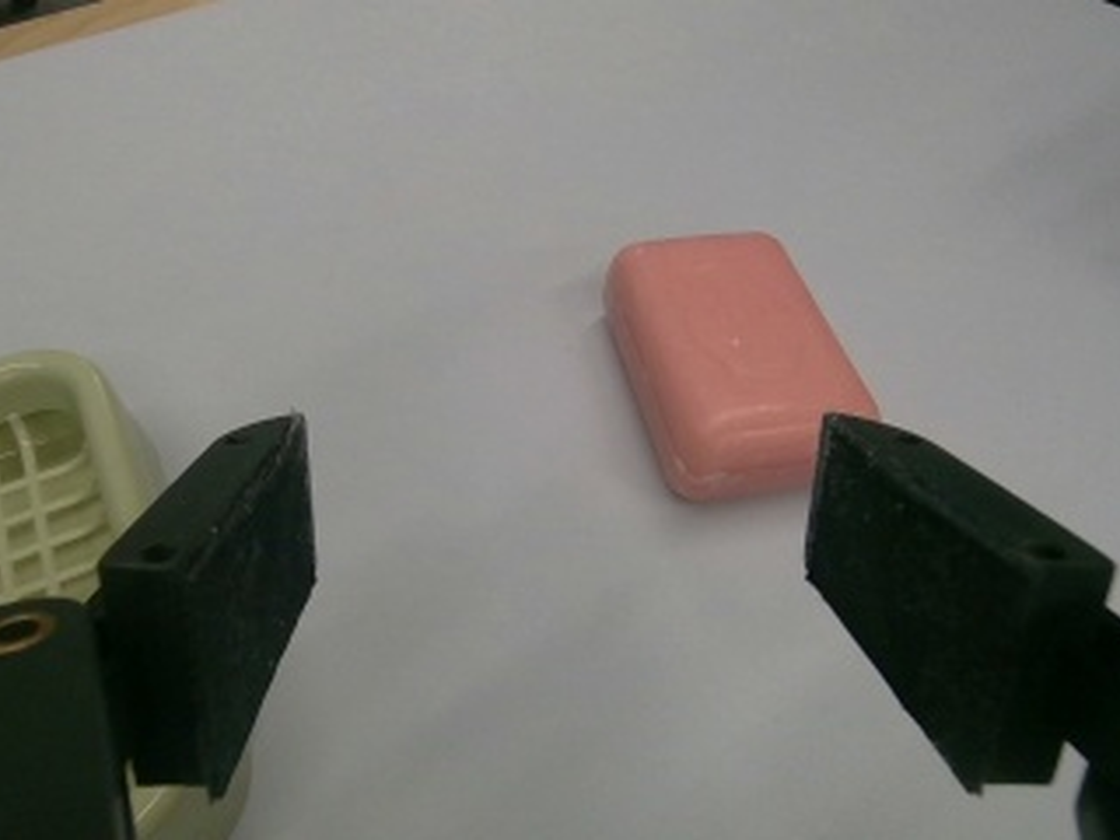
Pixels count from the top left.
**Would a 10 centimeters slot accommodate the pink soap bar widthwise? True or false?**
True.

